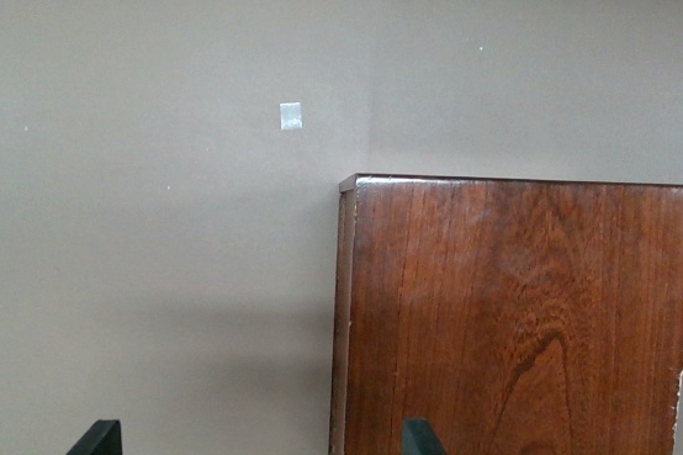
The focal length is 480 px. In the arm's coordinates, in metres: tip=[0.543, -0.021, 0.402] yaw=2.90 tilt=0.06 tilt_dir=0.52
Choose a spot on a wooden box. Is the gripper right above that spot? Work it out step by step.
Wooden box: pixel (508, 310)
Going straight down, the gripper lands at: (297, 259)
Offset right in the picture ≈ 0.167 m
Offset up in the picture ≈ -0.011 m
Picture right, in the arm's axes = (cos(yaw), sin(yaw)) = (cos(2.90), sin(2.90)) = (-0.971, 0.239)
Picture up, in the arm's axes = (-sin(yaw), cos(yaw)) = (-0.239, -0.971)
Move = offset right × picture right + offset up × picture up = 0.167 × (-0.971, 0.239) + (-0.011) × (-0.239, -0.971) = (-0.160, 0.051) m
New position = tip + move = (0.543, -0.021) + (-0.160, 0.051) = (0.383, 0.030) m
Distance to move = √((-0.160)² + 0.051²) = 0.168 m
Lined up (within 0.02 m)? 0.168 ≥ 0.02, so no
